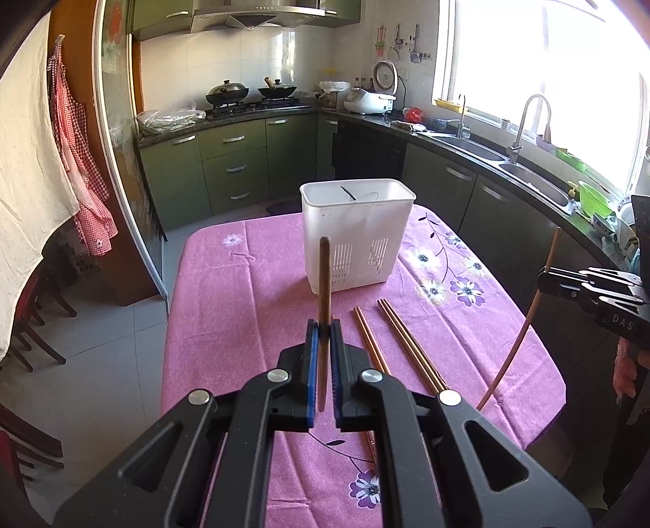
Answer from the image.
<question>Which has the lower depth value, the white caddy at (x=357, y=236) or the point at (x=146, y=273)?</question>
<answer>the white caddy at (x=357, y=236)</answer>
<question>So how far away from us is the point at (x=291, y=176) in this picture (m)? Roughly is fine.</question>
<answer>approximately 1.88 m</answer>
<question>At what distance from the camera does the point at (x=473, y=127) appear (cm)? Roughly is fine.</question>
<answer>approximately 117 cm</answer>
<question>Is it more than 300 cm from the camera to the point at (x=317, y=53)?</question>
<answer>no</answer>
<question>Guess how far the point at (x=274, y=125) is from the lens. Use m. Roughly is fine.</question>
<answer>approximately 1.54 m</answer>
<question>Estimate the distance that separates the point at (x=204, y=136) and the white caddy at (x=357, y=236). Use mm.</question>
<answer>approximately 1525 mm</answer>
